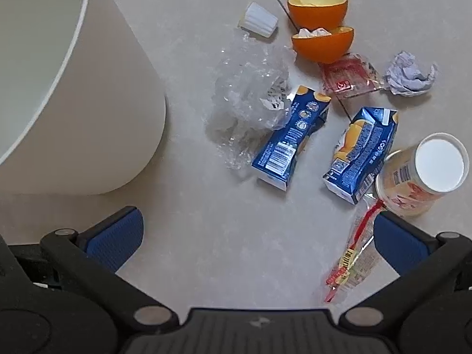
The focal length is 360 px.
Q1. Toward the small white cup at (257, 20): does the lidded cup at (425, 175) go closer to the camera or farther from the camera?
A1. farther

Q2. To get the red wrapper over to the bin at (118, 107), would it have to move closer to the camera or farther from the camera?
A2. closer

Q3. Pick the lidded cup at (425, 175) as your reference: is the red wrapper to the left or to the right in the frame?
A3. left

Q4. State whether the bin at (118, 107) lies to the right or left of the lidded cup at (425, 175) as seen in the image.
A4. left

Q5. Is the red wrapper narrow enough to go between the gripper's fingers at their full opening of 11 cm?
A5. yep

